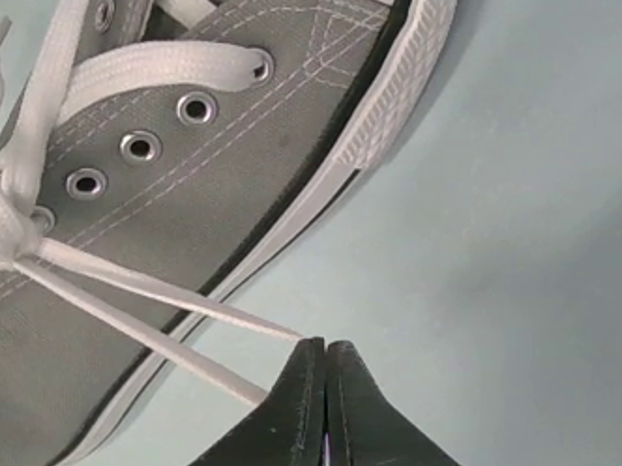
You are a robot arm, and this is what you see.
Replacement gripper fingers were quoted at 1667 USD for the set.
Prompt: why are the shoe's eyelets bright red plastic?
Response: They aren't red; the eyelets are silver-coloured and look metallic.

Prompt: How far away from the viewer does the spot at (285, 229) sit? Answer in cm. Reply in plain English.
Response: Close to 20.0 centimetres.

Prompt: I want to know how far the spot at (263, 29) is from the camera. Answer in cm. Reply in plain English.
Response: Maybe 16.8 centimetres.

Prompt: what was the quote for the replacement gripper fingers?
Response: The set was quoted at 1667 USD.

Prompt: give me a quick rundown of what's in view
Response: A grey canvas sneaker with a white rubber sole lies on a pale, plain surface. Its white laces are partly threaded through metal eyelets, and two strands stretch from the left side toward a dark gripper at the bottom of the frame.

Prompt: Distance from camera to the knot located at (8, 233): does it exceed 30 centimetres? (Y/N)
Response: N.

Prompt: Where along the depth axis is the spot at (152, 427), counting from the camera? Answer in cm. Reply in plain English.
Response: It's roughly 25.2 centimetres from the lens.

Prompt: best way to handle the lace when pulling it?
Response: Grip firmly, pull slowly and steadily.

